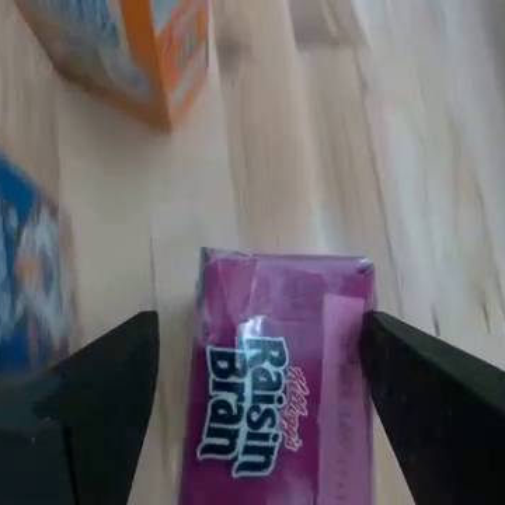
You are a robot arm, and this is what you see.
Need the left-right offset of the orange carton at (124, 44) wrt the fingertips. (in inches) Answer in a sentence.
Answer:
The left-right offset of the orange carton at (124, 44) with respect to the end effector is 1.8 in to the left.
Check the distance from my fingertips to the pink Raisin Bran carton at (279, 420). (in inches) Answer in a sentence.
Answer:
The distance separating the pink Raisin Bran carton at (279, 420) from the fingertips is 0.8 in.
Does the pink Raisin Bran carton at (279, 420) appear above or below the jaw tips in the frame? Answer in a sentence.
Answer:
In the frame, the pink Raisin Bran carton at (279, 420) is below the jaw tips.
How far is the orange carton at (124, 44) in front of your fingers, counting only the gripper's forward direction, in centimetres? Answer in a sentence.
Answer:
For the fingertips to be even with the orange carton at (124, 44), the arm must advance 8.9 cm.
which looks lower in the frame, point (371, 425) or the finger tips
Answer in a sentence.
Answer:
Point (371, 425) is lower in the frame.
